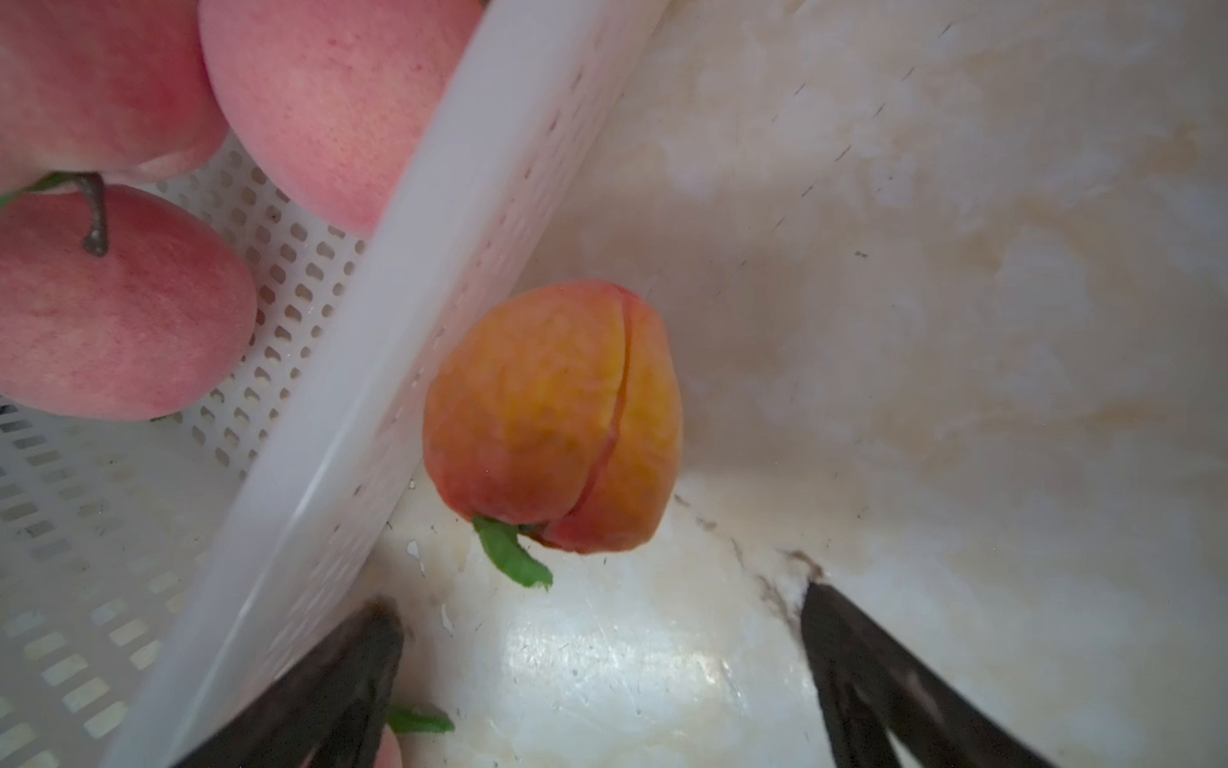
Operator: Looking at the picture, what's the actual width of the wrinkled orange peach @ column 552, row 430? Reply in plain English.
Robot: Measured across, the wrinkled orange peach @ column 552, row 430 comes to 6.6 cm.
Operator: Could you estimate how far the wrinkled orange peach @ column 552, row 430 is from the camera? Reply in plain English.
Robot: From the viewpoint of this photo, the wrinkled orange peach @ column 552, row 430 is 9.6 cm away.
